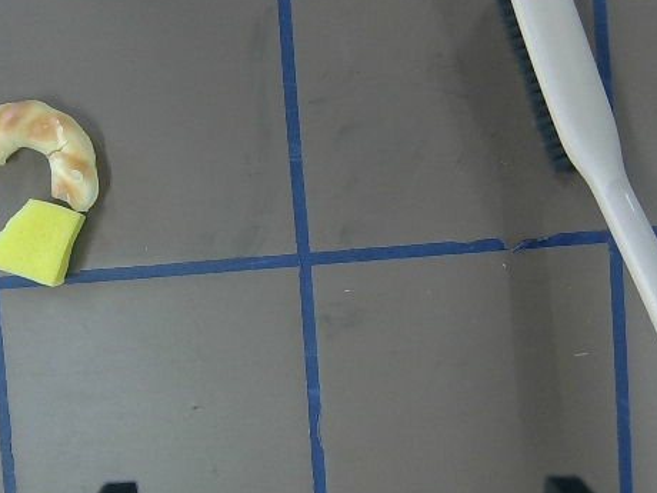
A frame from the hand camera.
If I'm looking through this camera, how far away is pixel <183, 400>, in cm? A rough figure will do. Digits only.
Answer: 51
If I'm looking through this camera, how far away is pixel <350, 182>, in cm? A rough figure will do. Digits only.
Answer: 51
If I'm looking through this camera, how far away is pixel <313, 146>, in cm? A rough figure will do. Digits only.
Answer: 51
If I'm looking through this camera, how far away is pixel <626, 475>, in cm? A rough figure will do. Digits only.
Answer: 53
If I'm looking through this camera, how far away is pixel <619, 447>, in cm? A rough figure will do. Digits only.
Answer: 53
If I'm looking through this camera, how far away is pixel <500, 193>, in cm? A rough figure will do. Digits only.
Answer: 51
